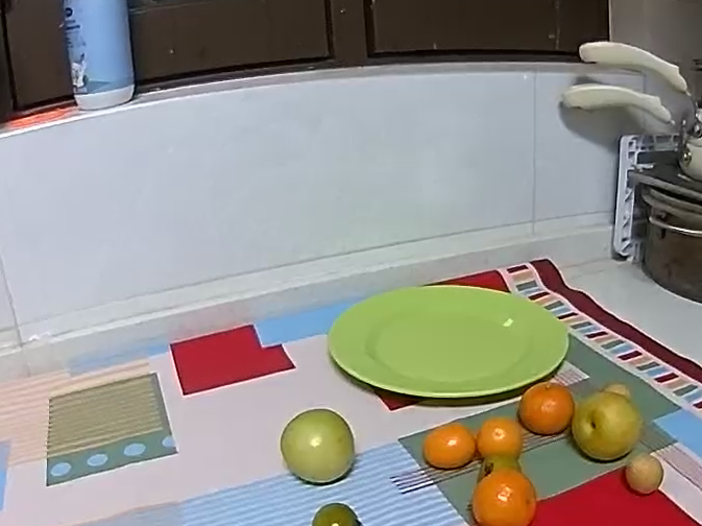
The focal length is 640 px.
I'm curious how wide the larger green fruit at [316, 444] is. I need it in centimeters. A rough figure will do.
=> 5
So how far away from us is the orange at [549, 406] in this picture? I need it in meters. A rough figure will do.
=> 0.46
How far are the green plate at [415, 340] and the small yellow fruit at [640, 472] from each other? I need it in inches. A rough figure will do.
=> 11
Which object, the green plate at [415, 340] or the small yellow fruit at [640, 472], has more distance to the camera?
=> green plate
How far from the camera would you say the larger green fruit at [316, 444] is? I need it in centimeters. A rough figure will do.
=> 42
